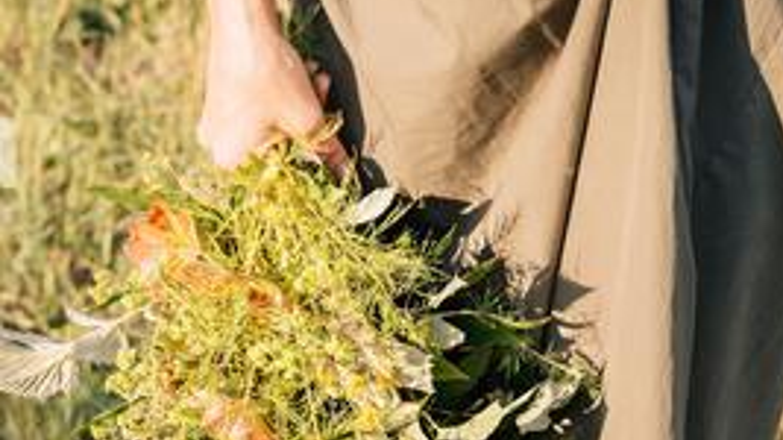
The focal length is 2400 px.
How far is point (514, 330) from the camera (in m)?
1.619
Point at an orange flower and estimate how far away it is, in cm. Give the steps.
Pixel: (186, 259)
Edge pixels: (130, 227), (280, 306)
Size in pixels = sqrt((280 - 130)^2 + (306 - 227)^2) = 170 px
True size ≈ 11.1 cm
Depth = focal length * true size / size in pixels = 2400 * 11.1 / 170 = 156.7 cm
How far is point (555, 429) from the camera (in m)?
1.653
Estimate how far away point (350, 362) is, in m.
1.547
